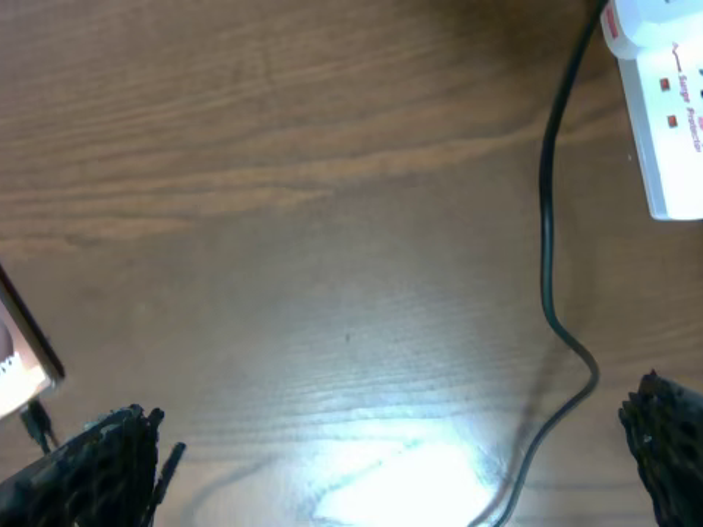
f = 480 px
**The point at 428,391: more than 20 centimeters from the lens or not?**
yes

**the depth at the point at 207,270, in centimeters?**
It's roughly 35.0 centimeters from the lens.

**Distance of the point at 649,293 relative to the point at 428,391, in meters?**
My estimate is 0.160 meters.

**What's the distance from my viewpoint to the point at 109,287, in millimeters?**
The camera is 364 millimeters from the point at 109,287.

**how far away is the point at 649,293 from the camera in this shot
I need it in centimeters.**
The point at 649,293 sits about 30.0 centimeters away.

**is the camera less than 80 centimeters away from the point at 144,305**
yes

